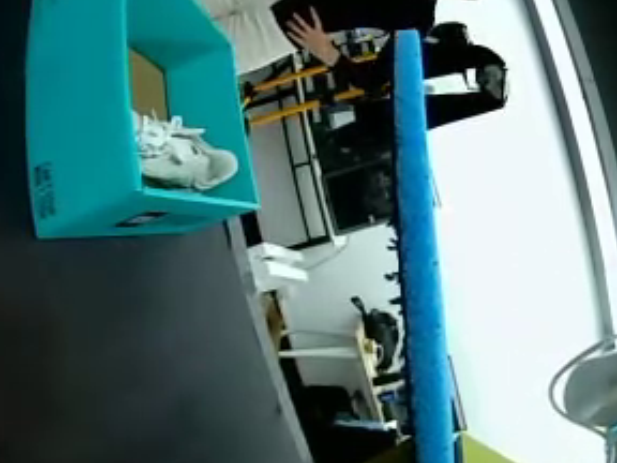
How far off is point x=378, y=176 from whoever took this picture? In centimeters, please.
274.1 cm.
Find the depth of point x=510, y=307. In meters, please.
2.956 m.
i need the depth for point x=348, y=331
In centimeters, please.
313.8 cm.
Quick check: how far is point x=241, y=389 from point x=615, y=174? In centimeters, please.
284.5 cm.
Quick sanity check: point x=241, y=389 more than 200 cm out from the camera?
No.
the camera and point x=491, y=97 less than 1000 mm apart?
No.
